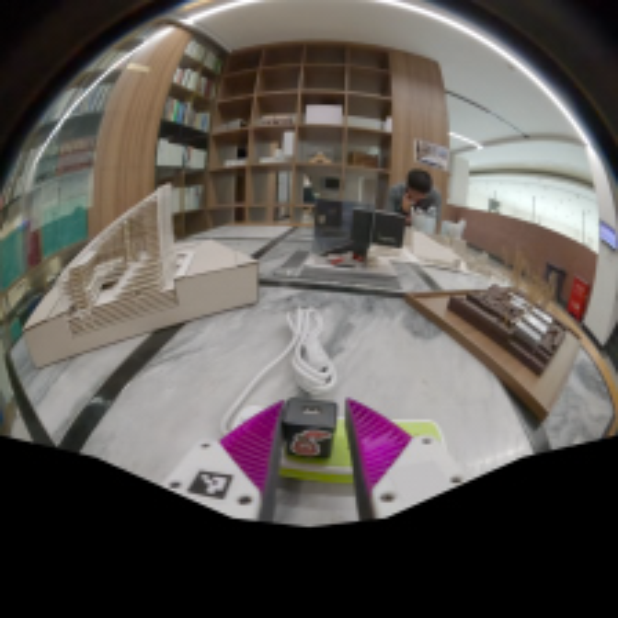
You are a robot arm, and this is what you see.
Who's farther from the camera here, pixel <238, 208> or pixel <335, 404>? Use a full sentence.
Out of pixel <238, 208> and pixel <335, 404>, the one further from the camera is pixel <238, 208>.
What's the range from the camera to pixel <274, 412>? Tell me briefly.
The depth of pixel <274, 412> is 13.6 cm.
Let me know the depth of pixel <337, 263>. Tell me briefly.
Pixel <337, 263> sits 73.5 cm from the camera.
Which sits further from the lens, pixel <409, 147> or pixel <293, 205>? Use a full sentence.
As for pixel <293, 205> and pixel <409, 147>, the farther away is pixel <293, 205>.
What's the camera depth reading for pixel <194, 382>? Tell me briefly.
The scene depth at pixel <194, 382> is 27.7 cm.
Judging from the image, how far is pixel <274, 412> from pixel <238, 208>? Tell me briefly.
The distance from pixel <274, 412> to pixel <238, 208> is 383.3 cm.
